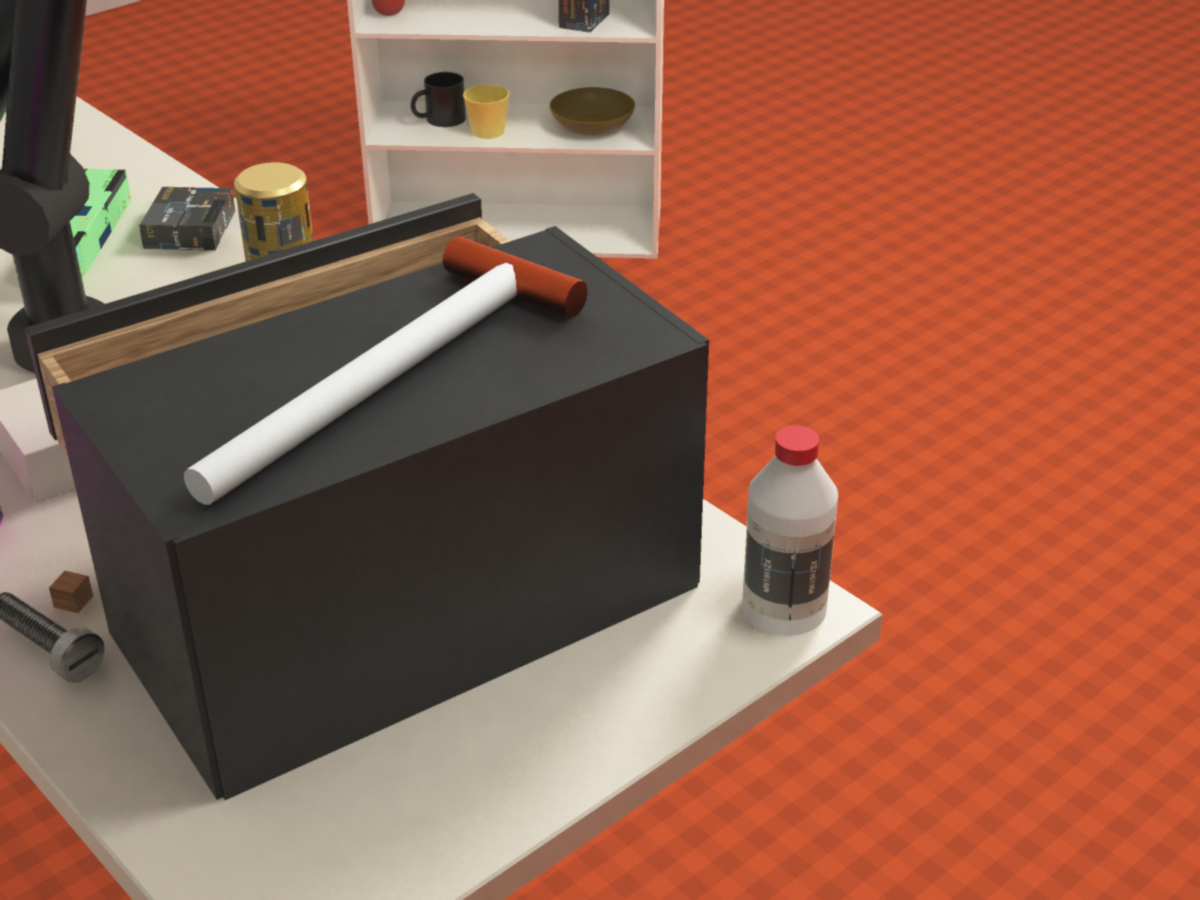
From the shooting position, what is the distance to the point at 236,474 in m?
1.017

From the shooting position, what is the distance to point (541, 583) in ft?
3.890

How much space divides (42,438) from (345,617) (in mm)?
409

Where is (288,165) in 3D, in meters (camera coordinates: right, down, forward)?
(-0.292, -0.266, 1.594)

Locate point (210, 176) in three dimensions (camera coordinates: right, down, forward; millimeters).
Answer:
(-822, -577, 3593)

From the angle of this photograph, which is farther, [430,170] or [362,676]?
[430,170]

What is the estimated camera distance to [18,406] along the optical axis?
1.403 m

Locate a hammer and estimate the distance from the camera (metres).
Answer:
(388, 360), 1.107 metres

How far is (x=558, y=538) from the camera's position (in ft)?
3.847

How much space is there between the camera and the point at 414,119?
3281 mm

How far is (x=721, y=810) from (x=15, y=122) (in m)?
1.225

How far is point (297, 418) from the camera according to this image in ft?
3.451

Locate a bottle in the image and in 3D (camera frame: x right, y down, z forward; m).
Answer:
(789, 538), at (0.132, 0.062, 1.190)

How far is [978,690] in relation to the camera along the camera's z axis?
91.66 inches

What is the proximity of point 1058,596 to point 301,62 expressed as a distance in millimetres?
2398

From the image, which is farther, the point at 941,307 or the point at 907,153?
the point at 907,153

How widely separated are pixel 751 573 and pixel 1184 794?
119.1 centimetres

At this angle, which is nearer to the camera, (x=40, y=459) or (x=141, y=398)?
(x=141, y=398)

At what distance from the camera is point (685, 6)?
4353mm
